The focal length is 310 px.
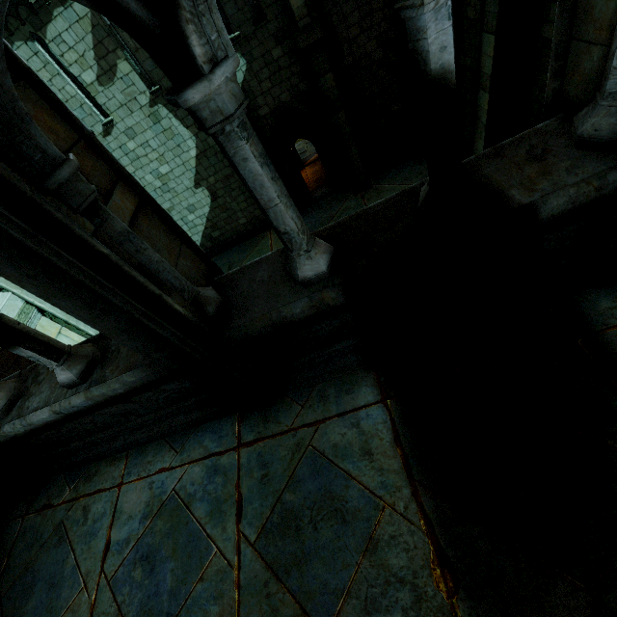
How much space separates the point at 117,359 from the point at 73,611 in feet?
6.81

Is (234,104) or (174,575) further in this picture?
(174,575)

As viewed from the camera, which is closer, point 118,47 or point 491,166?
point 491,166

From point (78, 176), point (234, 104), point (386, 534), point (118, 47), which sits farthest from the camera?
point (118, 47)

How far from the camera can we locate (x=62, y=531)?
303 cm

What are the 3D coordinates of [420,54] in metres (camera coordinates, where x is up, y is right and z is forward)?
(1.11, 0.49, 1.34)

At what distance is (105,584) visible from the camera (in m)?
2.54

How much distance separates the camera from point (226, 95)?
4.28ft

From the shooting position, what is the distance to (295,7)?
8.98 metres

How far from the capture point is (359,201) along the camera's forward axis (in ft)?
41.0

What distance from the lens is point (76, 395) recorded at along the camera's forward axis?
2.54m

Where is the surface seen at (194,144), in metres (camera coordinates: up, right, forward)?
(6.17, -4.29, 11.59)

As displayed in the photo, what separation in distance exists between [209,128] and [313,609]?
274 cm

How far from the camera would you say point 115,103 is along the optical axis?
10.4 m

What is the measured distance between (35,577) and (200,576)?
190 centimetres

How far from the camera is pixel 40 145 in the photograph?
1406 millimetres

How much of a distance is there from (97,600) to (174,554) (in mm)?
756

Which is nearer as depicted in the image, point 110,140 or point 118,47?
point 118,47

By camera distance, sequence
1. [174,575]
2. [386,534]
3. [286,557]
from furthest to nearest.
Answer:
[174,575] > [286,557] > [386,534]

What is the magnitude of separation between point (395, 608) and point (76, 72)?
14.4 m

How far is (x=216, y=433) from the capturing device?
2.93 m

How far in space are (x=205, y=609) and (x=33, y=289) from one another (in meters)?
2.36

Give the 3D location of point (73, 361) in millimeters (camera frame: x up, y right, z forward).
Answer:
(-434, -1939, 2549)
